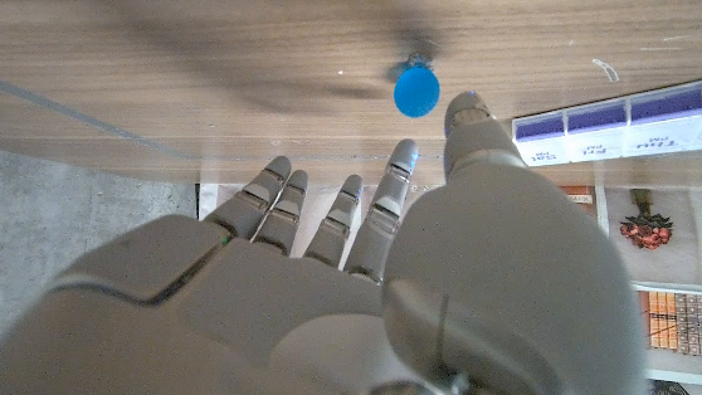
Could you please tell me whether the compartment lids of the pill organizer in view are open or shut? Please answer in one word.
Shut
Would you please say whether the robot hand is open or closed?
The robot hand is open, with its fingers extended.
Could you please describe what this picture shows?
A grey robotic hand reaches over a wood-grain surface towards a small, round-looking blue object, with a weekly pill organizer beside it and shelves holding books and a bunch of reddish flowers in the background.
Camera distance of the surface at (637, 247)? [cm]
It's roughly 59.6cm from the lens.
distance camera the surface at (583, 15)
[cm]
Estimated at 11.8cm.
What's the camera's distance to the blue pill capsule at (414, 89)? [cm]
15.1cm, roughly.
